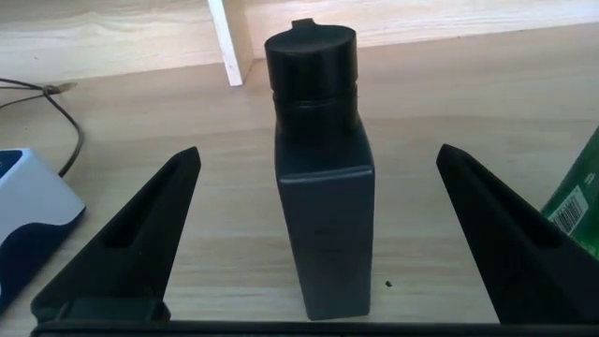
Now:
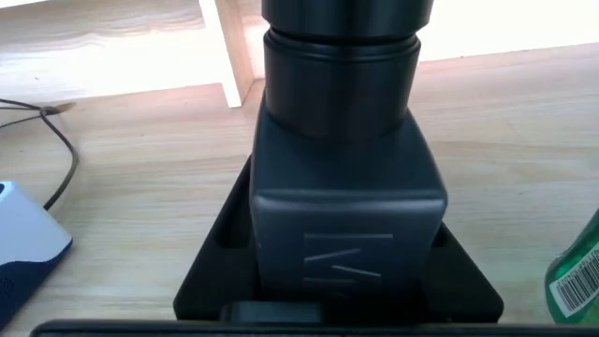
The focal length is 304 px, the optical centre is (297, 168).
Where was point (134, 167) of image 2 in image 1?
[140, 142]
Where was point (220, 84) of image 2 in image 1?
[222, 64]
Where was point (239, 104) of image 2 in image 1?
[240, 82]
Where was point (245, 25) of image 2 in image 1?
[246, 4]
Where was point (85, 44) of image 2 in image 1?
[85, 23]
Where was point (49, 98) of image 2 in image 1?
[49, 78]
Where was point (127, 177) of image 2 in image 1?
[134, 151]
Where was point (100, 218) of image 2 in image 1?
[110, 188]
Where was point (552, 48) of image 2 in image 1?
[547, 29]
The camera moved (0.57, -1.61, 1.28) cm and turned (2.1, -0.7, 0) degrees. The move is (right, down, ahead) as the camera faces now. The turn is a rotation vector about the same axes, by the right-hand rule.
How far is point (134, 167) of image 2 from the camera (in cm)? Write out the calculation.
In image 1: (140, 142)
Lens distortion: small
With the camera's turn undone = (140, 142) rotated by (-2.1, 0.7, 0) degrees = (145, 153)
Shift in y = 153 - 167 = -14 px
Pixels from centre = 153 - 168 = -15 px
Depth = (focal length × move down - pixels from centre × move ahead) / shift = (304 × (-1.61) - (-15) × 1.28) / (-14) = (-489.44 - (-19.2)) / (-14) = -470.24 / (-14) = 33.6 cm
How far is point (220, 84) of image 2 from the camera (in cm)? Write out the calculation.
In image 1: (222, 64)
Lens distortion: small
With the camera's turn undone = (222, 64) rotated by (-2.1, 0.7, 0) degrees = (227, 77)
Shift in x = 227 - 220 = 7 px, too small to triangulate
Estimated depth ≈ 50.3 cm
